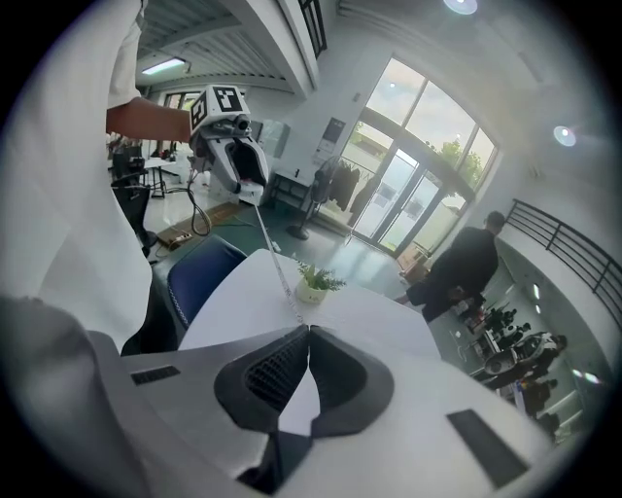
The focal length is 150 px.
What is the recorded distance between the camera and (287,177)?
271.1cm

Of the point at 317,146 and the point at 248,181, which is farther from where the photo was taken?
the point at 317,146

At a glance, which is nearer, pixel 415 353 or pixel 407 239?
pixel 415 353

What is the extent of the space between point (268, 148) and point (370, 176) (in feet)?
7.145

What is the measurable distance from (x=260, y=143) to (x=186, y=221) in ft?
6.430

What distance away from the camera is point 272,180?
276.3cm

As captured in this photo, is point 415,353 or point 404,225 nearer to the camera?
point 415,353

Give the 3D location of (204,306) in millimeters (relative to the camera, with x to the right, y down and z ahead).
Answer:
(-338, 173, 392)

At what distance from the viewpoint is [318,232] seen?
3.170 m

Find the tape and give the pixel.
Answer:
(275,257)

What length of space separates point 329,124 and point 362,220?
2.318 m

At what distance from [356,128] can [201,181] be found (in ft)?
12.055

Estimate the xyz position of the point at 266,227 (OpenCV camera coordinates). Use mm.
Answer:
(-775, -458, 2517)

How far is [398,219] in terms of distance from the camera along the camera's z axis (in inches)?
134.33

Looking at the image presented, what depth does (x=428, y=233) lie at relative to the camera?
3.460m

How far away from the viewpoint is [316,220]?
11.667 feet

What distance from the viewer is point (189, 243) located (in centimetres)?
138.9

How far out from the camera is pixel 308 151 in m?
2.627
